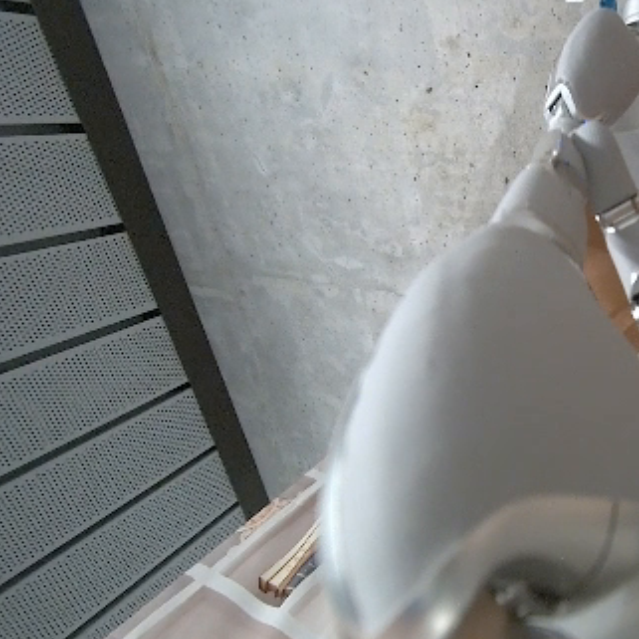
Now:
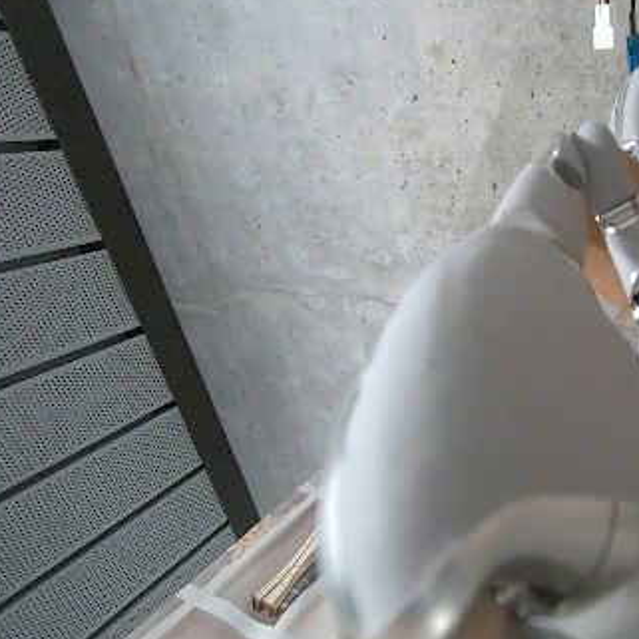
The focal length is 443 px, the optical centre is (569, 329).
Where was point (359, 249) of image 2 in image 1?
[371, 239]
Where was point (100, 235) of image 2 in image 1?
[120, 218]
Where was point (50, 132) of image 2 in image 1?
[74, 116]
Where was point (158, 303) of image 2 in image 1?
[175, 286]
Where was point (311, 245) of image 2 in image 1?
[324, 234]
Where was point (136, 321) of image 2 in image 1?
[153, 303]
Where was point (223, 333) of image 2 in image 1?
[237, 318]
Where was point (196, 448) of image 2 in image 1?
[208, 430]
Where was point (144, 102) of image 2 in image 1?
[165, 88]
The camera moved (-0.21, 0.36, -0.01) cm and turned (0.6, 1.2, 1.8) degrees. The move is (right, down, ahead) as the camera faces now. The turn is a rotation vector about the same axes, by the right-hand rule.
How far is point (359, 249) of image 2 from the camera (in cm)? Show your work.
Same point in image 1: (371, 239)
Lens distortion: small, but non-square pixels can throw off triangulation
Estimated depth: about 91.1 cm
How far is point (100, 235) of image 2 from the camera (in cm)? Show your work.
Same point in image 1: (120, 218)
Lens distortion: small, but non-square pixels can throw off triangulation
Estimated depth: about 100.6 cm
